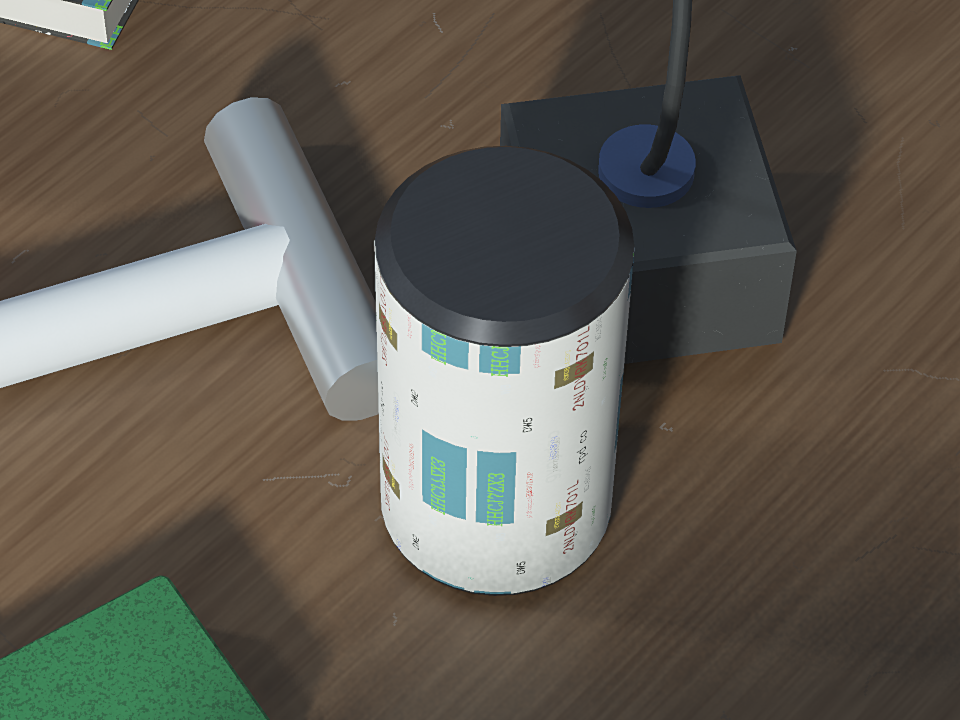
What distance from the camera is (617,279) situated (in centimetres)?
70.2

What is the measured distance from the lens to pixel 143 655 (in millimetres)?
744

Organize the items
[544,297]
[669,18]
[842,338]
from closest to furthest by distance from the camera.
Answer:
[544,297]
[842,338]
[669,18]

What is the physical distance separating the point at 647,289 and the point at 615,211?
3.83 inches

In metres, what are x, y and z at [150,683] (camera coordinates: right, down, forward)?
(-0.087, 0.085, 0.739)

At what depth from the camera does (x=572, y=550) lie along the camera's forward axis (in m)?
0.777

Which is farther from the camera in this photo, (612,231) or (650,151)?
(650,151)

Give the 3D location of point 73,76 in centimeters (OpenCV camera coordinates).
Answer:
(-13.2, -9.2, 90.6)

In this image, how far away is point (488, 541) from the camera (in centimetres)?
76.0

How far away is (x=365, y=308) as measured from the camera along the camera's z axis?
32.18 inches

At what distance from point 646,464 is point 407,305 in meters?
0.142

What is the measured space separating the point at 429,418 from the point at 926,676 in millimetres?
161

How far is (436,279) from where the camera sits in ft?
2.292

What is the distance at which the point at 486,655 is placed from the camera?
0.774 meters

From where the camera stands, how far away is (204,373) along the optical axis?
2.732ft

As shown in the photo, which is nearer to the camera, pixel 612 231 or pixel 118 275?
pixel 612 231

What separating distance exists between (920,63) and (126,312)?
10.95 inches
